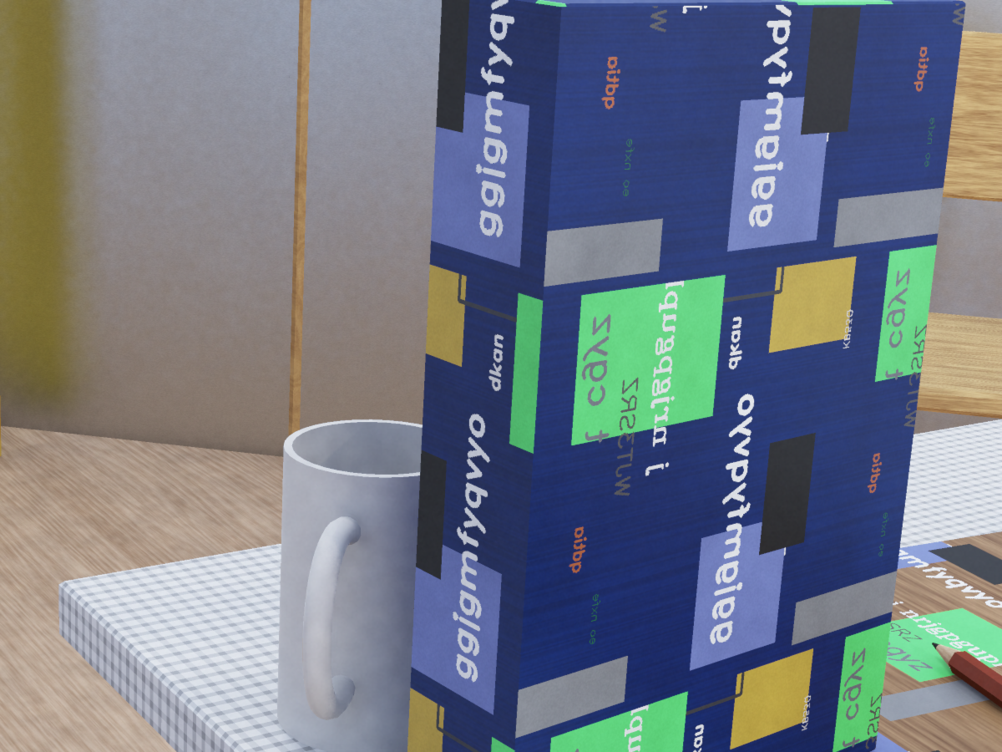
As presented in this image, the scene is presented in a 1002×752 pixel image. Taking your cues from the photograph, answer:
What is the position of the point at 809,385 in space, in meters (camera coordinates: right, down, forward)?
(0.104, 0.003, 0.618)

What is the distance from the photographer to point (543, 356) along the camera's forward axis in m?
0.535

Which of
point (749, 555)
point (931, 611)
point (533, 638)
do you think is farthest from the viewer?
point (931, 611)

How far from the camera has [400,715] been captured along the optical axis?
675 mm

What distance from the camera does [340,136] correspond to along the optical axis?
309.3 centimetres

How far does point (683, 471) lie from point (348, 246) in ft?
8.478

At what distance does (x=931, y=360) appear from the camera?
2323 mm

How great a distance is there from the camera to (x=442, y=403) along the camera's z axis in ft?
1.881

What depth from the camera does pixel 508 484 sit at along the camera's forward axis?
1.815 ft

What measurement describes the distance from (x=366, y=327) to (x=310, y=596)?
255.7cm

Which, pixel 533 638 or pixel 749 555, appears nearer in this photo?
pixel 533 638

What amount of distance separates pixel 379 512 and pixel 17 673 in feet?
6.028

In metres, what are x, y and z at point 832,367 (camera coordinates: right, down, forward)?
(0.112, -0.003, 0.624)

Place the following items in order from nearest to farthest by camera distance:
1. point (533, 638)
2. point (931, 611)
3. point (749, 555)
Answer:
point (533, 638), point (749, 555), point (931, 611)

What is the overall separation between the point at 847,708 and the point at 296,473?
0.220m

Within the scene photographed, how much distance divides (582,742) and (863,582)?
13.8cm

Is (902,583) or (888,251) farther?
(902,583)

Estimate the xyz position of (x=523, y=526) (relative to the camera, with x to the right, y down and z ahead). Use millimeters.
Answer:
(7, 45, 551)

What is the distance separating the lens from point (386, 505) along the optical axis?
0.650 m

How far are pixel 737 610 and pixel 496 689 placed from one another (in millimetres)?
98

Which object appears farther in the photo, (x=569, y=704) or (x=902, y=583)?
(x=902, y=583)

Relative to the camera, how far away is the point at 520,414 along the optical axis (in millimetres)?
544

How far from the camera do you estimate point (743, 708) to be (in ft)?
2.094
